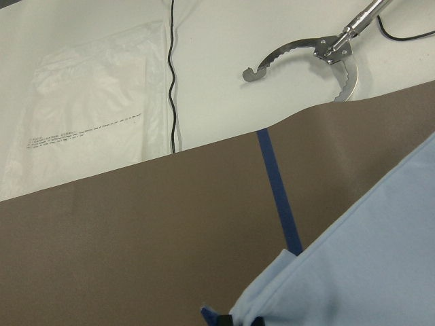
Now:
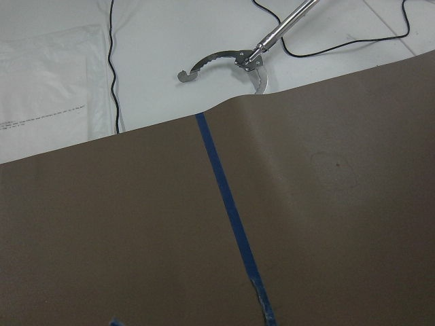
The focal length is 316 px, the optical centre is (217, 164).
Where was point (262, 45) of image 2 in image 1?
[350, 29]
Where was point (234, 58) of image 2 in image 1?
[313, 48]
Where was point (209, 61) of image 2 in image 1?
[281, 54]
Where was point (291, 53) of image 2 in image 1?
[391, 36]
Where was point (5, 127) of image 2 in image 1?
[65, 138]
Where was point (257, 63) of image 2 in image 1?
[344, 53]
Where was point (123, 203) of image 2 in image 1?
[161, 250]
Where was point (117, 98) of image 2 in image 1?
[175, 103]
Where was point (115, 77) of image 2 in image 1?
[174, 78]
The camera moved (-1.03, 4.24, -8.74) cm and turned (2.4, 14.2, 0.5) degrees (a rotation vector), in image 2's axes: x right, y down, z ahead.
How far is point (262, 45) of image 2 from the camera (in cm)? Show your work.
Same point in image 1: (350, 29)
Lens distortion: small
Without the rotation = (350, 29) rotated by (-2.4, -14.2, -0.5) degrees = (263, 52)
Parallax in y = 52 - 45 = 7 px, too small to triangulate
Depth by eye ~ 54.9 cm
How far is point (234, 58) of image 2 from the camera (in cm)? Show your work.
Same point in image 1: (313, 48)
Lens distortion: small
Without the rotation = (313, 48) rotated by (-2.4, -14.2, -0.5) degrees = (230, 67)
Parallax in y = 67 - 58 = 9 px, too small to triangulate
Depth by eye ~ 57.7 cm
